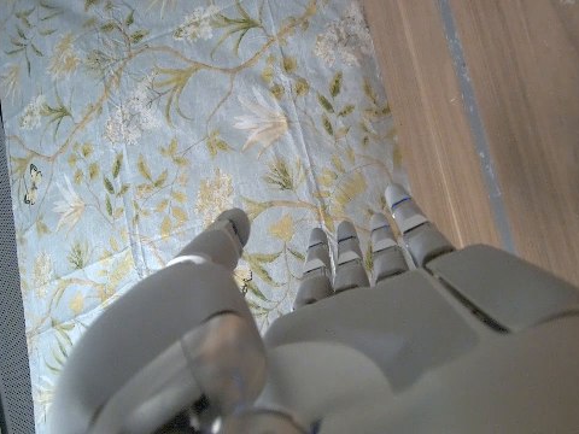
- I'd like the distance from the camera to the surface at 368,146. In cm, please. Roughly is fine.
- 47 cm
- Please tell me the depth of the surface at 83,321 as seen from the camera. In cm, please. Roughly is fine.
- 54 cm
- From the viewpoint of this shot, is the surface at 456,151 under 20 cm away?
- no
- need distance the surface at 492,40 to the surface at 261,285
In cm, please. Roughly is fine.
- 40 cm
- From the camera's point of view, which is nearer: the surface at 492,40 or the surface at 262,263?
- the surface at 492,40
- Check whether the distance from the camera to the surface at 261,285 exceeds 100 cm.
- no
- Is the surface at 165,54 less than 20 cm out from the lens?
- no
